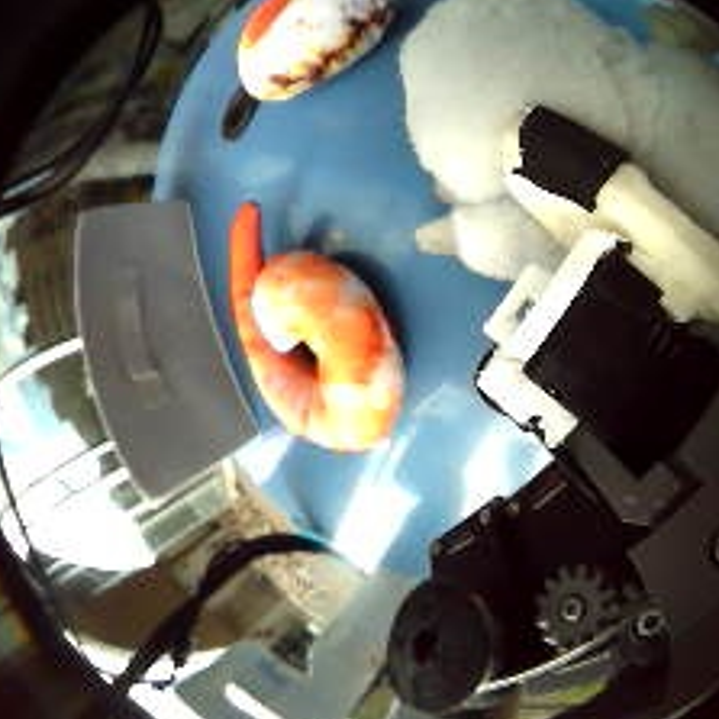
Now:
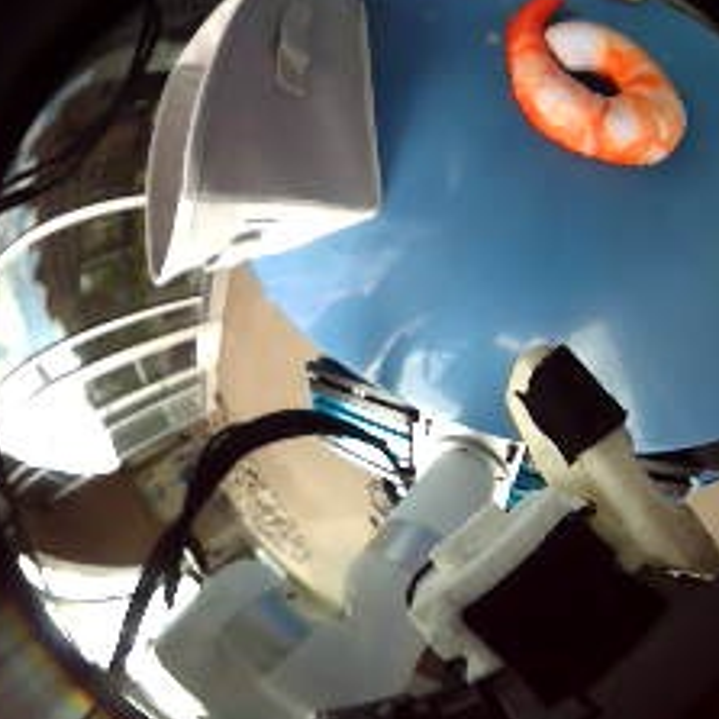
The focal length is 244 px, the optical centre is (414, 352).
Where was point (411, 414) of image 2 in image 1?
hidden
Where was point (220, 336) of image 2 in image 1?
hidden
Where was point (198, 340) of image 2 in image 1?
hidden
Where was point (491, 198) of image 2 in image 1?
hidden
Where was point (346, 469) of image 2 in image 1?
hidden
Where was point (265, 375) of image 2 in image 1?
hidden
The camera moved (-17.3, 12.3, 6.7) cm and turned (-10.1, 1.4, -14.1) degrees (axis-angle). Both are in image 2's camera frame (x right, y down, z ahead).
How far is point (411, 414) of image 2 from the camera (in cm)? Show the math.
Match in image 1: hidden, so can't triangulate
Estimated depth ≈ 30.4 cm
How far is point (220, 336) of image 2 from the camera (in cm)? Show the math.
Match in image 1: hidden, so can't triangulate
Estimated depth ≈ 242.4 cm
